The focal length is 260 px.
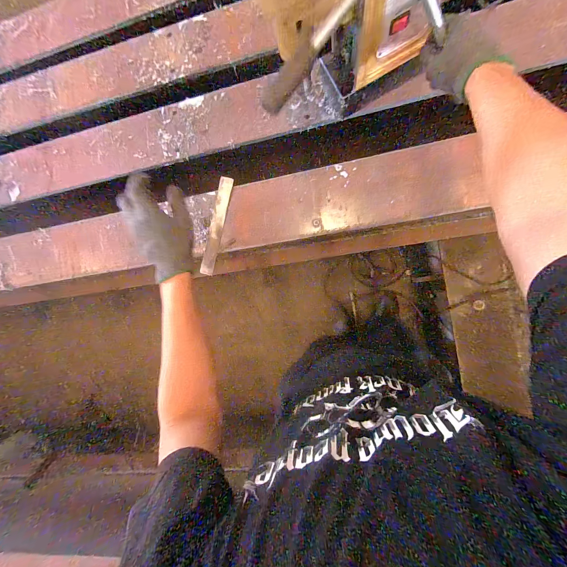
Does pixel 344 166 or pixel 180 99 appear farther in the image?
pixel 180 99

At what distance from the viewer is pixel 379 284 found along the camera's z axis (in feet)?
1.415

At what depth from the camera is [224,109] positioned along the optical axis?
62.7cm

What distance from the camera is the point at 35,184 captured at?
0.713 m

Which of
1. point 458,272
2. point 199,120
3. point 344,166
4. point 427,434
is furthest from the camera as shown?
point 199,120

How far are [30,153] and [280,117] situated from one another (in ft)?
2.363

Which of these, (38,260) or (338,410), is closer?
(338,410)

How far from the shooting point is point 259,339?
0.434 metres

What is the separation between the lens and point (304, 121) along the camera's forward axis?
599 millimetres

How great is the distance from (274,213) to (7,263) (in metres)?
0.794

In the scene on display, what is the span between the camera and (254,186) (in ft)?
2.012

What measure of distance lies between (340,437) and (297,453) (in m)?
0.046

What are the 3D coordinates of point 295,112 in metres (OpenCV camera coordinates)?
(0.029, -0.395, 0.600)

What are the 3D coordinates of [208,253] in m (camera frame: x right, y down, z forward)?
(-0.175, -0.071, 0.606)

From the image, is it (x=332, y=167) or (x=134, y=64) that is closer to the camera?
(x=332, y=167)

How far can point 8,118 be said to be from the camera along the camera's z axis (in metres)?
0.757

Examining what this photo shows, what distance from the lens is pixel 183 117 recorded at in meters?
0.652

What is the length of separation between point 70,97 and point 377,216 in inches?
35.12

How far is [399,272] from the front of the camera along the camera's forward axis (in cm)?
41.8

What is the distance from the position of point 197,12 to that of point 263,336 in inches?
33.30

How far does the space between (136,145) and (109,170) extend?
97mm

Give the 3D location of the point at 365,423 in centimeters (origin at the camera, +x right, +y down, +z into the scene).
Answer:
(9.2, 15.7, 29.1)

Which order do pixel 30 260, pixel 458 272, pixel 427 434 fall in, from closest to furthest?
pixel 427 434 → pixel 458 272 → pixel 30 260
